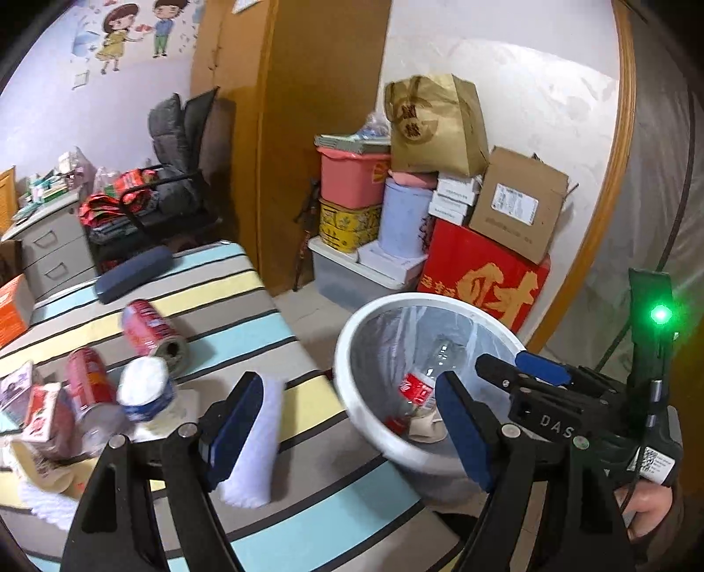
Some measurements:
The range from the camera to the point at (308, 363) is 26 centimetres.
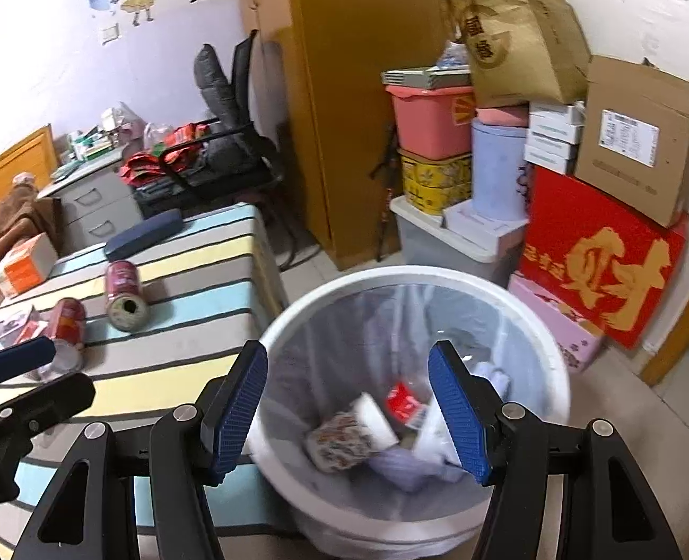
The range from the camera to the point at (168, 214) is 46 centimetres.
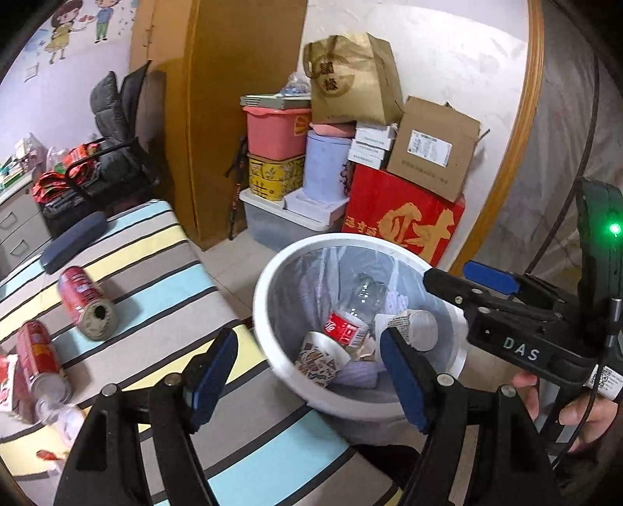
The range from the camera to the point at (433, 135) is 53 centimetres.
